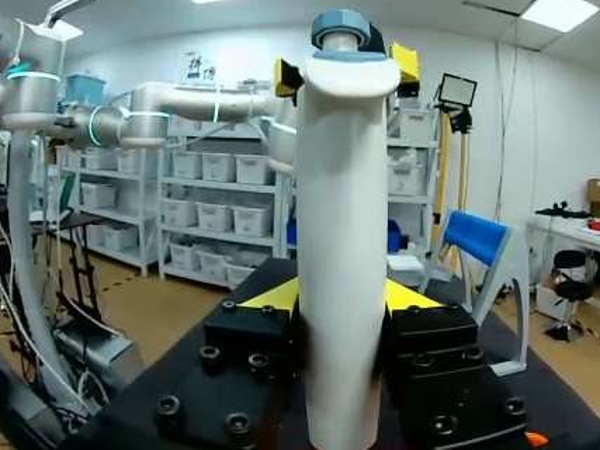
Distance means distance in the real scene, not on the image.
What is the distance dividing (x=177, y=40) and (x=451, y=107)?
120.63 inches

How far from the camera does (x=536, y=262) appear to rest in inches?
94.21

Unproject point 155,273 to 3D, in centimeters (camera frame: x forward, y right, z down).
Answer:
(273.9, -146.9, 53.7)

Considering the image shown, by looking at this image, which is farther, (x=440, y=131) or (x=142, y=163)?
(x=142, y=163)

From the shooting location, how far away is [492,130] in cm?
233.1

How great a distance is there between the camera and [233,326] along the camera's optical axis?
0.073 m

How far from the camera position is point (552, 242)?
222.8 centimetres

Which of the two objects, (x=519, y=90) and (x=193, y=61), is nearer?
(x=519, y=90)

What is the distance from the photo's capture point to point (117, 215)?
104.58 inches

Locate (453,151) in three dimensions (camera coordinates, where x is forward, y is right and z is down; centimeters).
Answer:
(240.1, 140.1, -64.9)

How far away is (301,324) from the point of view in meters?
0.084

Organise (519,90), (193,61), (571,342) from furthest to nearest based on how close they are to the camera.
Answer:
(193,61), (519,90), (571,342)

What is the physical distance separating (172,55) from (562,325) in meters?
4.628

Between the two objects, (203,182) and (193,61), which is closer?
(203,182)

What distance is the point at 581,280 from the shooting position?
1.828 metres

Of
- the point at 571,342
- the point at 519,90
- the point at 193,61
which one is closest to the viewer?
the point at 571,342

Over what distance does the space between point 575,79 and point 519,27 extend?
1.154 m

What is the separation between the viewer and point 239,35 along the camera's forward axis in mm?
2649

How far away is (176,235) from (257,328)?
3.046 m

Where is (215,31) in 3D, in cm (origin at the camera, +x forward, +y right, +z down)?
(269.0, -102.3, -206.3)

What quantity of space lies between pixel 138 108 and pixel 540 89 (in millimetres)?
3489

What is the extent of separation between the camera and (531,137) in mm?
2250

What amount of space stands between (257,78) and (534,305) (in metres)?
3.441
